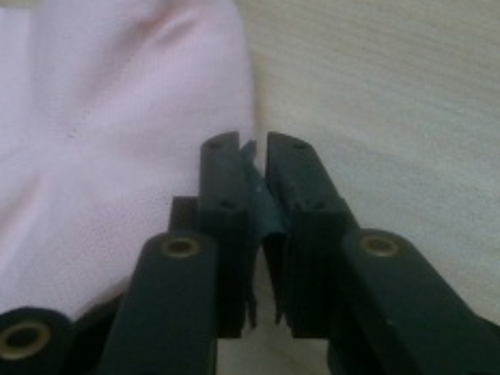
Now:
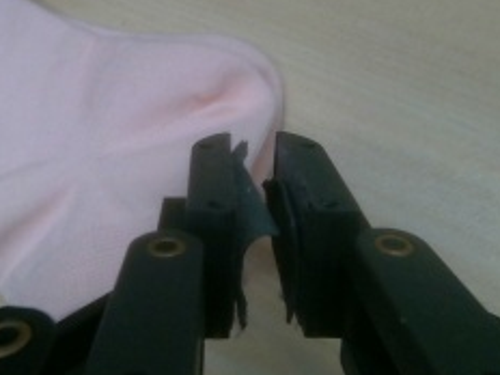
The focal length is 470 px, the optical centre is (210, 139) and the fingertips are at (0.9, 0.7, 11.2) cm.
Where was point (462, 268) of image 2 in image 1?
[448, 269]
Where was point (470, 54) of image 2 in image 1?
[448, 29]
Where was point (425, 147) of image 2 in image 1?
[404, 135]
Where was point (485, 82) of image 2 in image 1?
[466, 60]
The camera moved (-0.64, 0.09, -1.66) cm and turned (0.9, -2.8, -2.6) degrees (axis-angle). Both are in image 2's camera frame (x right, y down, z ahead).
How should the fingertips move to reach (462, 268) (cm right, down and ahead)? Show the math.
Same point in image 1: (448, 269)
Lens distortion: small
Corrected for the turn = (448, 269) rotated by (-0.9, 2.8, 2.6) degrees = (472, 292)
Disparity in y = 292 - 268 = 24 px
Pixels from centre = 292 - 139 = 153 px
Depth = (focal length × move down - pixels from centre × move ahead) / disparity = (470 × 0.09 - 153 × (-1.66)) / 24 = (42.3 - (-253.98)) / 24 = 296.28 / 24 = 12.3 cm
Right of the camera = (x - centre x) × depth / focal length = (462 - 210) × 12.3 / 470 = 6.6 cm
Down from the camera = (y - centre y) × depth / focal length = (268 - 139) × 12.3 / 470 = 3.4 cm
Offset = (right, down, depth) - fingertips = (6.6, 3.4, 12.3) - (0.9, 0.7, 11.2) = (5.7, 2.7, 1.1) cm
Between the fingers? no
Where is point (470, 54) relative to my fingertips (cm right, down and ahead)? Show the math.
Same point in image 1: (448, 29)
Lens distortion: small
Corrected for the turn = (448, 29) rotated by (-0.9, 2.8, 2.6) degrees = (481, 46)
Disparity in x = 481 - 470 = 11 px
Pixels from centre = 481 - 210 = 271 px
Depth = (focal length × move right - pixels from centre × move ahead) / disparity = (470 × (-0.64) - 271 × (-1.66)) / 11 = (-300.8 - (-449.86)) / 11 = 149.06 / 11 = 13.6 cm
Right of the camera = (x - centre x) × depth / focal length = (470 - 210) × 13.6 / 470 = 7.5 cm
Down from the camera = (y - centre y) × depth / focal length = (54 - 139) × 13.6 / 470 = -2.5 cm
Offset = (right, down, depth) - fingertips = (7.5, -2.5, 13.6) - (0.9, 0.7, 11.2) = (6.6, -3.2, 2.4) cm
Between the fingers? no
